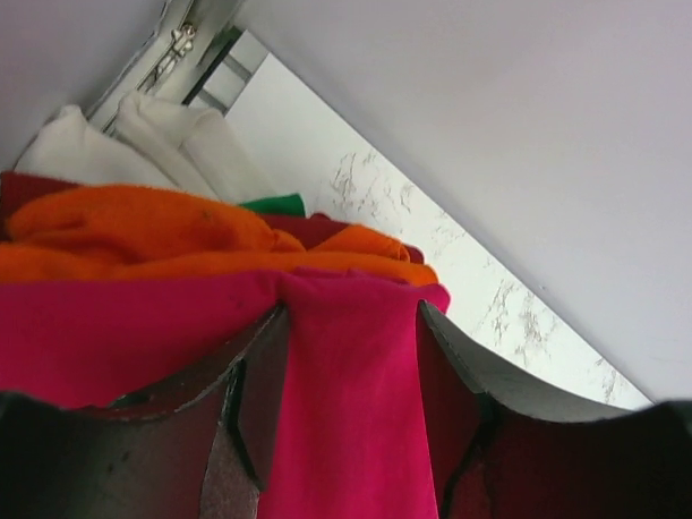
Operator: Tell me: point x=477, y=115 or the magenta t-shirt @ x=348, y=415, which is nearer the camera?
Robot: the magenta t-shirt @ x=348, y=415
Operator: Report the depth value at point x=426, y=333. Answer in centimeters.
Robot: 12.4 centimeters
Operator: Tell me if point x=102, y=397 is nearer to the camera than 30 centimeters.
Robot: yes
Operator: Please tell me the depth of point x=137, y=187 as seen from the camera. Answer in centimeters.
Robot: 14.9 centimeters
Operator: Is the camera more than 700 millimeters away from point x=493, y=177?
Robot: no
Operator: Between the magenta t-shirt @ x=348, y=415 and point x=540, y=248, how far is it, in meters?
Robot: 0.260 meters
